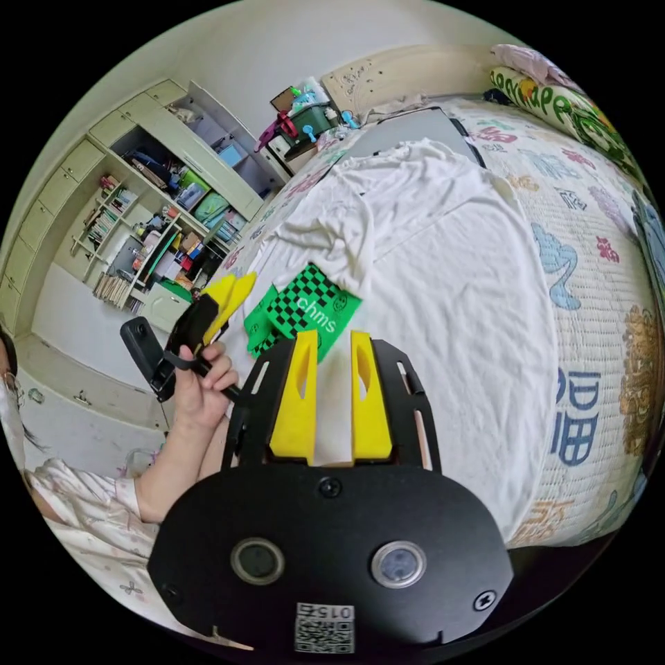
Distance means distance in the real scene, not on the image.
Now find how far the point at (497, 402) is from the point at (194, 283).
144.5 inches
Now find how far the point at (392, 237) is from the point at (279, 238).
16.2 inches
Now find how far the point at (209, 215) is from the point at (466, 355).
132.8 inches
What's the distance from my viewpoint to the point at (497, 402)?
5.7 inches
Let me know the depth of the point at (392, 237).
11.6 inches
